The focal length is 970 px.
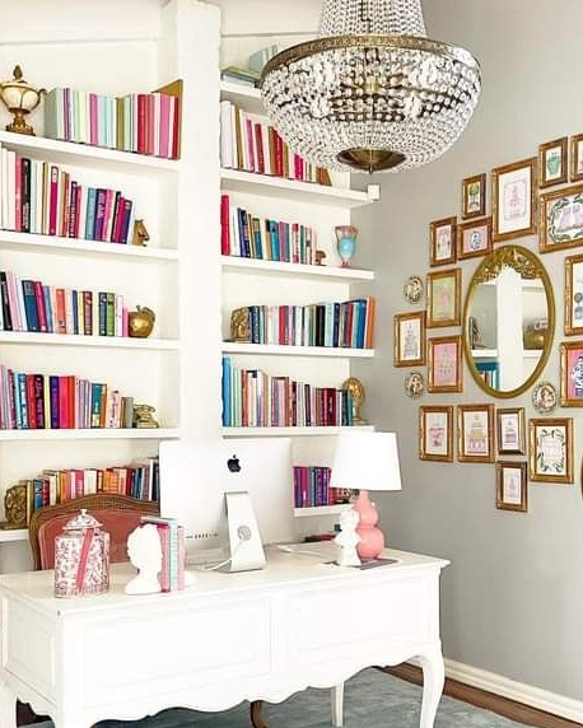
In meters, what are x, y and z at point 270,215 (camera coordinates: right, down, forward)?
(-0.11, -0.78, 5.18)

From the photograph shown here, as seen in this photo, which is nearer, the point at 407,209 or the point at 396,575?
the point at 396,575

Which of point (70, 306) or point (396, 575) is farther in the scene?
point (70, 306)

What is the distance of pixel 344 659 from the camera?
3125 mm

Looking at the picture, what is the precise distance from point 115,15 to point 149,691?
3195 mm

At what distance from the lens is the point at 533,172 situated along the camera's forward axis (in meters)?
4.14

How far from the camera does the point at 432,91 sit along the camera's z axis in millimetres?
2651

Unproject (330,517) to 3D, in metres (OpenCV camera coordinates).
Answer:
(0.21, 0.82, 5.15)

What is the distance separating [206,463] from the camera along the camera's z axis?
3.15 metres

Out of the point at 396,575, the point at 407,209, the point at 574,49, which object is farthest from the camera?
the point at 407,209

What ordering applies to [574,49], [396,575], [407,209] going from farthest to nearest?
[407,209] > [574,49] > [396,575]

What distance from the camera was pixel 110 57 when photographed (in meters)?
4.69

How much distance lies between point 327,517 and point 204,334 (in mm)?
1262

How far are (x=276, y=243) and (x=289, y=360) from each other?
0.66 meters

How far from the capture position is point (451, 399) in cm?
458

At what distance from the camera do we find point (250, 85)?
188 inches

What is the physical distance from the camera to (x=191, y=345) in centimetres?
455

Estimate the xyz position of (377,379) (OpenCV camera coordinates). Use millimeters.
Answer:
(456, 86, 5140)

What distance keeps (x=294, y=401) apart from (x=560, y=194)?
1.71 metres

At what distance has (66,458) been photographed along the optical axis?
448 cm

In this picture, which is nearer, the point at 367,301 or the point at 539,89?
the point at 539,89

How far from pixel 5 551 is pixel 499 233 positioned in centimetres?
257

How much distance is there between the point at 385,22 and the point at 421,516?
8.66 ft
